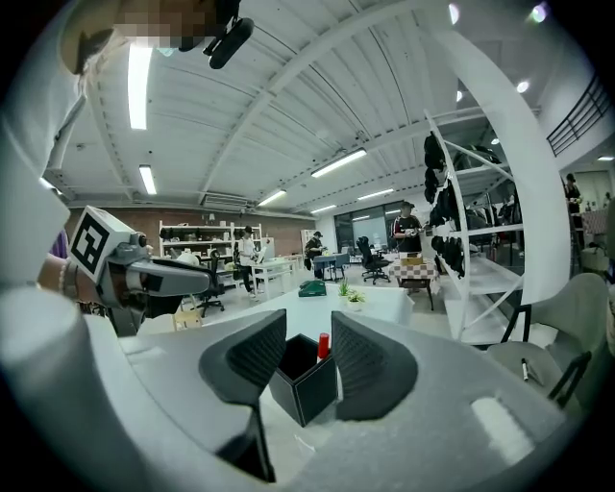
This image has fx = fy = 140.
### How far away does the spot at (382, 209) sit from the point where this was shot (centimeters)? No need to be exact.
472cm

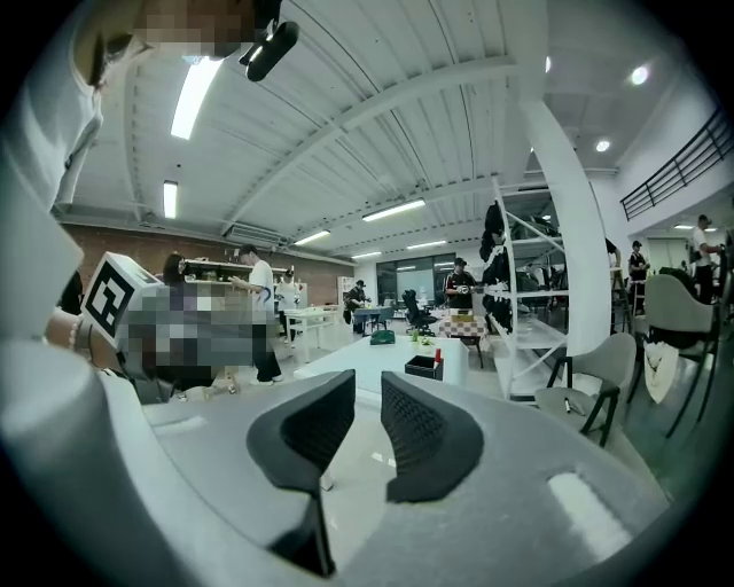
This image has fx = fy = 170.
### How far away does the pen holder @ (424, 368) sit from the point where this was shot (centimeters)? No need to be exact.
40cm

